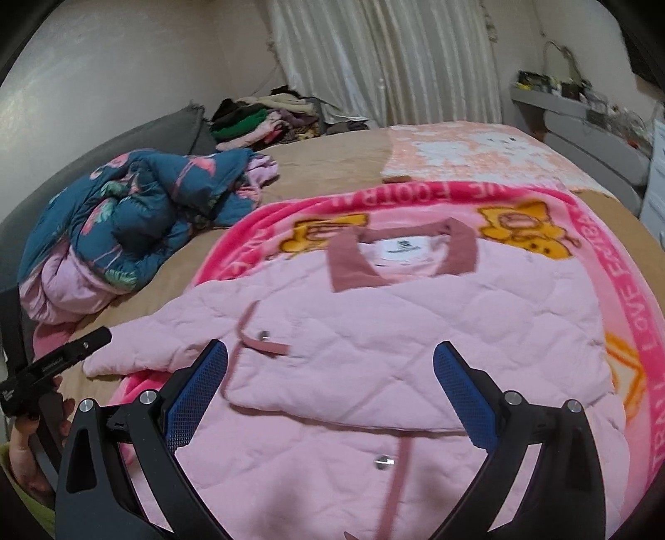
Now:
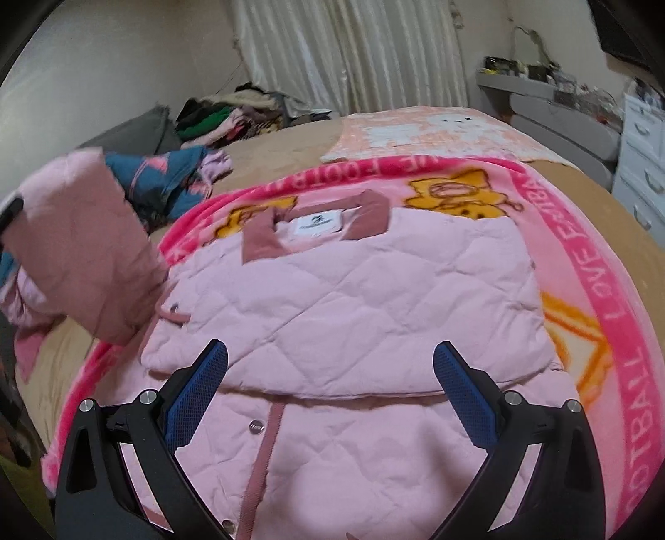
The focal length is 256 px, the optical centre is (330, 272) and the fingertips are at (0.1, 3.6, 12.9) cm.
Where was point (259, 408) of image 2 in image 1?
[382, 444]
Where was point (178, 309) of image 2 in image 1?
[268, 337]
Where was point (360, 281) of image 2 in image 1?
[475, 320]
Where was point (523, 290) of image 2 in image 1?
[596, 329]
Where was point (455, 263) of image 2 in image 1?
[547, 304]
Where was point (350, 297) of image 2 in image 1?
[467, 334]
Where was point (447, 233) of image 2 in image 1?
[536, 274]
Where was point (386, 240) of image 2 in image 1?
[488, 278]
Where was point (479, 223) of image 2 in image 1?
[557, 263]
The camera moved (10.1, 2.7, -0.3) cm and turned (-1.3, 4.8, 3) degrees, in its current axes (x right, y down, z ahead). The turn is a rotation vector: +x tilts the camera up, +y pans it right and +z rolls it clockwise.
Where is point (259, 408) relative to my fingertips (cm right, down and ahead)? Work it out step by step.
Match in image 1: (382, 444)
Lens distortion: too large to triangulate
Depth by eye ≈ 19.3 cm
Right of the camera ≈ -6.2 cm
Down from the camera ≈ 11.9 cm
Offset = (right, down, depth) - fingertips = (-6.2, 11.9, 19.3) - (0.1, 3.6, 12.9) = (-6.3, 8.3, 6.4) cm
Would closing now pinch that exact spot? no
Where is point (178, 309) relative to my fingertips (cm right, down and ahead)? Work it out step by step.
Match in image 1: (268, 337)
Lens distortion: too large to triangulate
Depth by eye ≈ 27.8 cm
Right of the camera ≈ -19.2 cm
Down from the camera ≈ 4.6 cm
Offset = (right, down, depth) - fingertips = (-19.2, 4.6, 27.8) - (0.1, 3.6, 12.9) = (-19.3, 1.0, 14.9) cm
Would closing now pinch that exact spot? no
